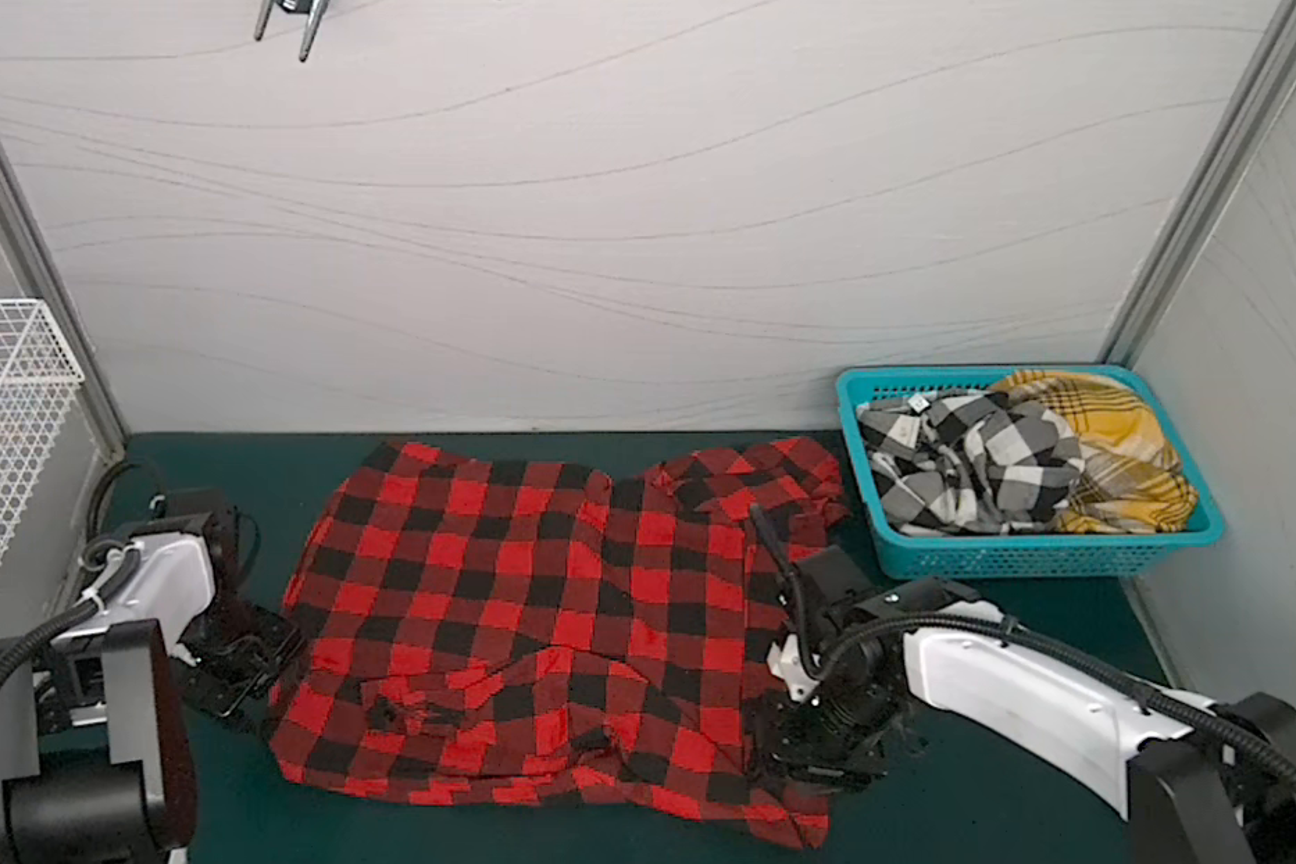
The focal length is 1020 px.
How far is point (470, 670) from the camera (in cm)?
102.3
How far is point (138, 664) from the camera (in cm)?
54.1
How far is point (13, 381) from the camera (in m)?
0.729
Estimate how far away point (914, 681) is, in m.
0.658
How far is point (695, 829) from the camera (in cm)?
91.5
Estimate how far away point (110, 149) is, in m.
0.986
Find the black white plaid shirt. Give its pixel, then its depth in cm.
(941, 461), 112.6 cm
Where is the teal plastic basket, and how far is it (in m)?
(925, 554), 1.056 m
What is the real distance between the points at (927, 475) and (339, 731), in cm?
67.3
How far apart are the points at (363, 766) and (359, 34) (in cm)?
66.1
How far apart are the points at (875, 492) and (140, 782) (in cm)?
77.7
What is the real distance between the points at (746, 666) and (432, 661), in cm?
32.0
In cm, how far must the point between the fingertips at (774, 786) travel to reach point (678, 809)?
9.3
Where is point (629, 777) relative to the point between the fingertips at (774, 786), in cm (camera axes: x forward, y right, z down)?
2.4, -12.6, -0.3
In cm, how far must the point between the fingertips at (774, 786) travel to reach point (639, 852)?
13.5
